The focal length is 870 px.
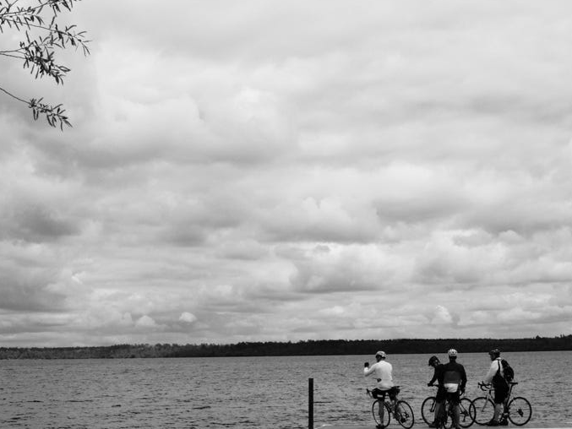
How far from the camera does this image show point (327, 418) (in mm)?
52252

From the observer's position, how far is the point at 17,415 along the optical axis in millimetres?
70008

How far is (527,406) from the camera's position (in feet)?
104

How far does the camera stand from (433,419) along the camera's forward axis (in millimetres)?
29393

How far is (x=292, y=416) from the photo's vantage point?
59250 mm

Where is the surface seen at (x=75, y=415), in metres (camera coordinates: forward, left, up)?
(67.94, 15.67, -15.15)

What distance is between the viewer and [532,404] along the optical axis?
6111 centimetres

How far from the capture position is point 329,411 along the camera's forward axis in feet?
193

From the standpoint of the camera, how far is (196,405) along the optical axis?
7725cm

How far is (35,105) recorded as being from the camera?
8.82 meters
